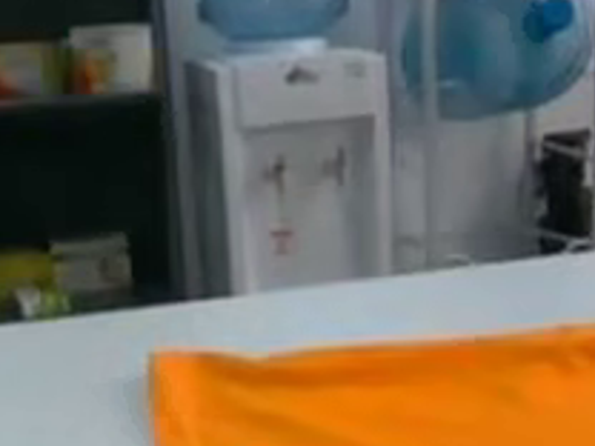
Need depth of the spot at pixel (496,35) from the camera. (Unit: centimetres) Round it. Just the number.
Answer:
162
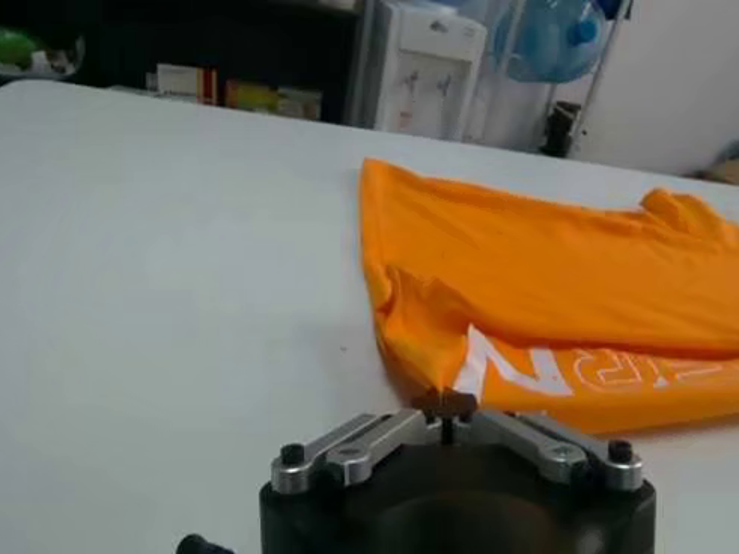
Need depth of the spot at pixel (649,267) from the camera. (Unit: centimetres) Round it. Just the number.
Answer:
42
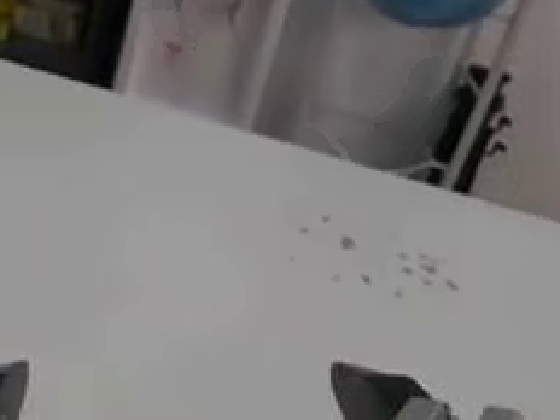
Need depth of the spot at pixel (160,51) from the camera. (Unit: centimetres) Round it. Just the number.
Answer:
158
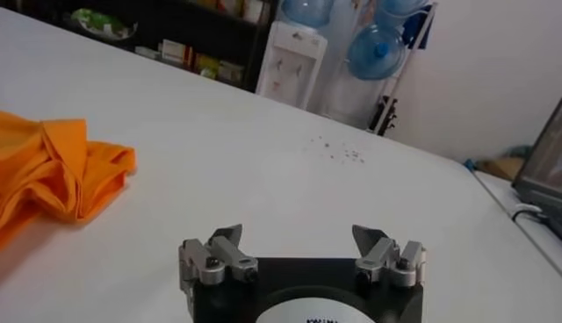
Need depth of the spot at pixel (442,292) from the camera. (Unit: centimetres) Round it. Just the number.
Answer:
30
